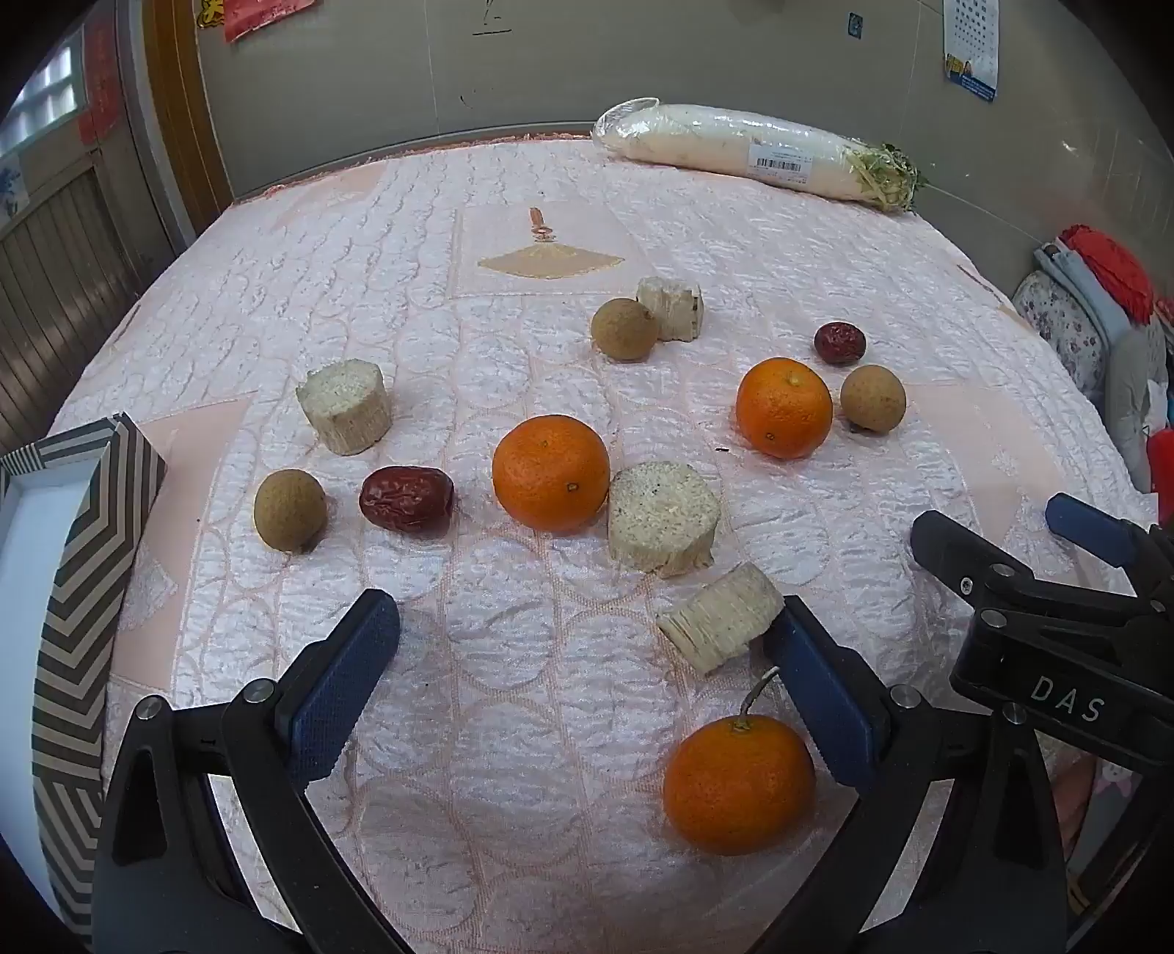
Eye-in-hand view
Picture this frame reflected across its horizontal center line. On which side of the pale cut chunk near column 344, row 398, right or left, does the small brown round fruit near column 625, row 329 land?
right
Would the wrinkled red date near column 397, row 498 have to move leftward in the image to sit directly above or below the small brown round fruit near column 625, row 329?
no
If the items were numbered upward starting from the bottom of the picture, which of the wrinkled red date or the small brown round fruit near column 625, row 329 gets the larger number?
the small brown round fruit
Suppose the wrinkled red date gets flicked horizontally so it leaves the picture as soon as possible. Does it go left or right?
left
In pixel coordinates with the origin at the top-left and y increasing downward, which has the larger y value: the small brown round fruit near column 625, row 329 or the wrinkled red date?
the wrinkled red date
